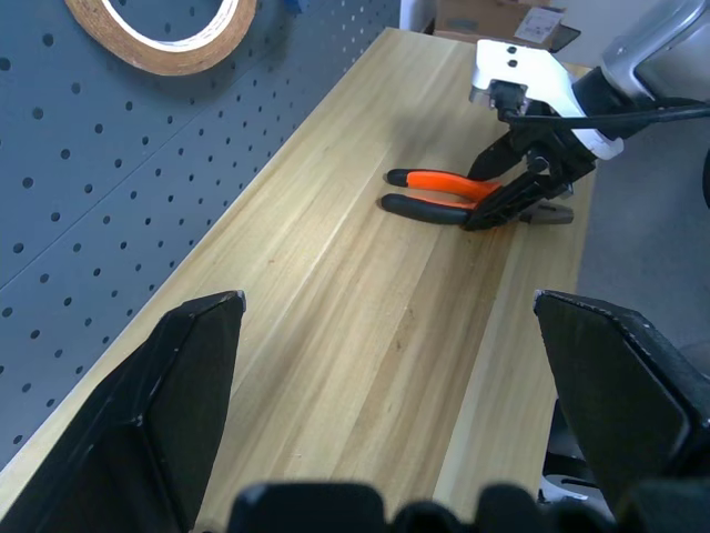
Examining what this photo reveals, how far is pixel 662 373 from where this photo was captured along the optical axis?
66 millimetres

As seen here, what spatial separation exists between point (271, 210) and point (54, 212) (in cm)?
17.0

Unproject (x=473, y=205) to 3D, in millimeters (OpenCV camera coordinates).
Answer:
(99, -55, 365)

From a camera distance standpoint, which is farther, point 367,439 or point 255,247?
point 255,247

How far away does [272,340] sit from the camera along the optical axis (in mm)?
302

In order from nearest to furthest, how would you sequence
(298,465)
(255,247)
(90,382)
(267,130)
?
1. (298,465)
2. (90,382)
3. (255,247)
4. (267,130)

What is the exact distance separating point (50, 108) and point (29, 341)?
12.7cm

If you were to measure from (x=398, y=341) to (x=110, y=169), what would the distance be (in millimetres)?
208

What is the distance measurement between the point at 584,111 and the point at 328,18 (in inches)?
10.56

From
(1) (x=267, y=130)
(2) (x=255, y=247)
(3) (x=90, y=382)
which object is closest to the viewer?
(3) (x=90, y=382)

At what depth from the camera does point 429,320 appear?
311 millimetres

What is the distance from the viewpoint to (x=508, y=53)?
27.7cm

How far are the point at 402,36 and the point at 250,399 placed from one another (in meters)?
0.49

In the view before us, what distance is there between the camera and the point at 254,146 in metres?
0.38

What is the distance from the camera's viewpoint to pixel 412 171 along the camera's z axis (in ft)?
1.26

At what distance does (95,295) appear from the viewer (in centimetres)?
27.4

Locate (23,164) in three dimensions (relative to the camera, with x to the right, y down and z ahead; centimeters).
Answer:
(-15.7, -5.1, 20.6)

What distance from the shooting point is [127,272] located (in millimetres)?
292

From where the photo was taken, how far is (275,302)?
32.0cm

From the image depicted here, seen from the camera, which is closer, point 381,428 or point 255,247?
point 381,428

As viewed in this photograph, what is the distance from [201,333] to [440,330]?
0.802ft

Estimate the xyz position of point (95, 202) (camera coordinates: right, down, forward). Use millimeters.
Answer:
(-149, -40, 250)

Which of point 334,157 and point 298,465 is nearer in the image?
point 298,465
